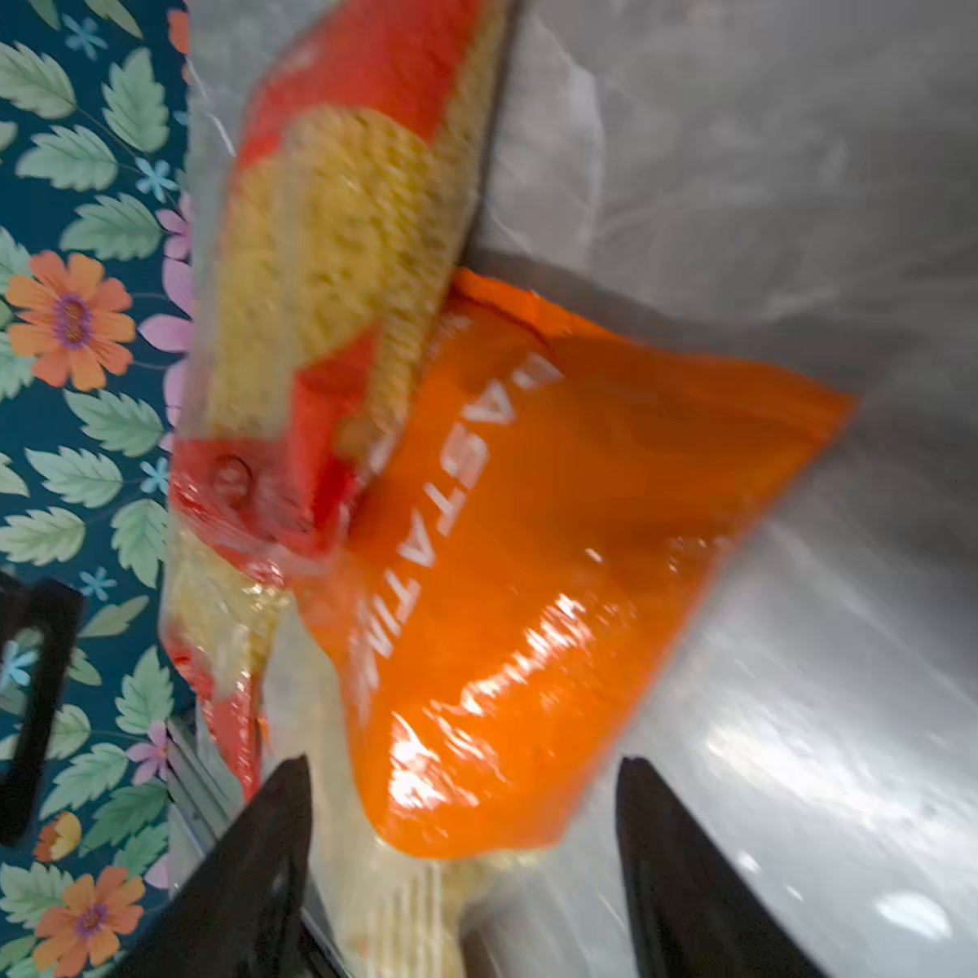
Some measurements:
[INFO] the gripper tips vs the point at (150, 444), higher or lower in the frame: Lower
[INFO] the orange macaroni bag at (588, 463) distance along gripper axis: 60 mm
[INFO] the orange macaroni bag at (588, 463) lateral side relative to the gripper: Right
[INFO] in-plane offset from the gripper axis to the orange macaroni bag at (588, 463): 34 mm right, 28 mm up
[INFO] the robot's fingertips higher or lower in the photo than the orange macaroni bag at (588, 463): Lower
